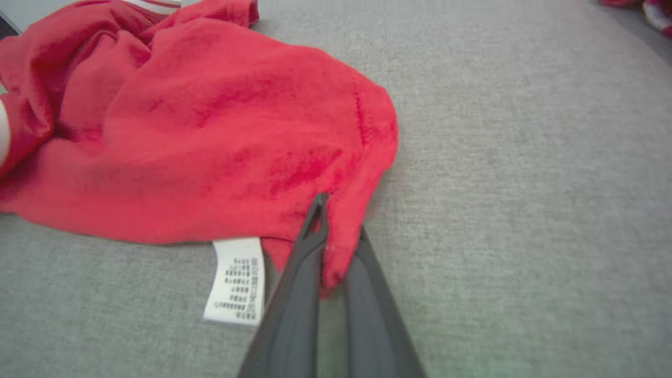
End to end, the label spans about 3.1 centimeters.
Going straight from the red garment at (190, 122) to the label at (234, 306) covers 8.6 centimeters.
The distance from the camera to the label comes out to 9.3 centimeters.
